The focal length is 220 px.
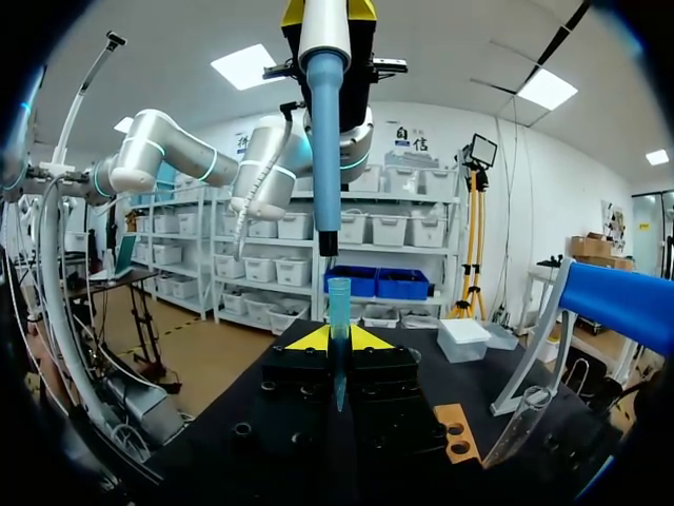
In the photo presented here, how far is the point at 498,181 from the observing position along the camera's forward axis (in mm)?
2006

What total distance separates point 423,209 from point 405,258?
0.55 m

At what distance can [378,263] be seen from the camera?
2297 mm

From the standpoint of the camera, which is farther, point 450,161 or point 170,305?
point 170,305

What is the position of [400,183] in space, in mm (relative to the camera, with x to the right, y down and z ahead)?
(486, -510, 1733)

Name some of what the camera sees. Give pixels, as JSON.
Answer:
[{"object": "pipette", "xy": [324, 127]}]

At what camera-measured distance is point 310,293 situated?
1.89m

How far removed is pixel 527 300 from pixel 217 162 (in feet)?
9.55

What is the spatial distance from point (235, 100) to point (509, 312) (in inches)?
168.45

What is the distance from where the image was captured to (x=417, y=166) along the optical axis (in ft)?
7.05

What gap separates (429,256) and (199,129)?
3749 mm

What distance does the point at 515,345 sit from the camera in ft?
1.30

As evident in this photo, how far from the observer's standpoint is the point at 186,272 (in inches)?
83.48

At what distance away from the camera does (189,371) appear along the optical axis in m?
1.16

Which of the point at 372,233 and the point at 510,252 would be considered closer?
the point at 372,233

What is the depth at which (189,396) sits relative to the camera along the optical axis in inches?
35.72

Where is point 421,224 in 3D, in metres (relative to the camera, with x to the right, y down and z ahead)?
(0.616, -0.169, 1.625)
